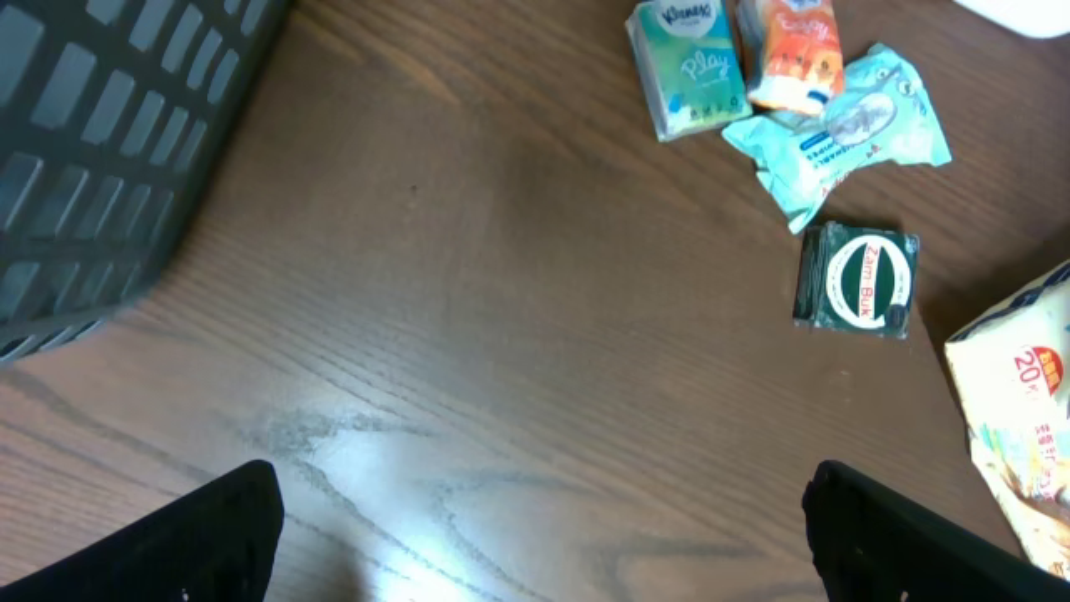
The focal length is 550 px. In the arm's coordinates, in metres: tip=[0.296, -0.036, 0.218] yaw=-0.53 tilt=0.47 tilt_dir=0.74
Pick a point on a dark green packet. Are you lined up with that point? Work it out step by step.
Dark green packet: at (860, 260)
Going straight down, the gripper lands at: (480, 354)
Error right in the picture ≈ 0.223 m
Error up in the picture ≈ 0.058 m
Picture right, in the arm's axes = (cos(yaw), sin(yaw)) = (cos(-0.53), sin(-0.53)) = (0.863, -0.506)
Picture up, in the arm's axes = (-sin(yaw), cos(yaw)) = (0.506, 0.863)
Move = error right * picture right + error up * picture up = 0.223 * (0.863, -0.506) + 0.058 * (0.506, 0.863) = (0.222, -0.063) m
Target = tip + move = (0.296, -0.036) + (0.222, -0.063) = (0.518, -0.099) m
Distance to move = sqrt(0.222^2 + (-0.063)^2) = 0.231 m
Lined up (within 0.02 m)? 0.231 >= 0.02, so no
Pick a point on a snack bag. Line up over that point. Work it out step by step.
Snack bag: at (789, 30)
Going straight down, the gripper lands at: (480, 354)
Error right in the picture ≈ 0.161 m
Error up in the picture ≈ 0.178 m
Picture right, in the arm's axes = (cos(yaw), sin(yaw)) = (cos(-0.53), sin(-0.53)) = (0.863, -0.506)
Picture up, in the arm's axes = (-sin(yaw), cos(yaw)) = (0.506, 0.863)
Move = error right * picture right + error up * picture up = 0.161 * (0.863, -0.506) + 0.178 * (0.506, 0.863) = (0.229, 0.072) m
Target = tip + move = (0.296, -0.036) + (0.229, 0.072) = (0.525, 0.036) m
Distance to move = sqrt(0.229^2 + 0.072^2) = 0.240 m
Lined up before moving (within 0.02 m)? 0.240 >= 0.02, so no
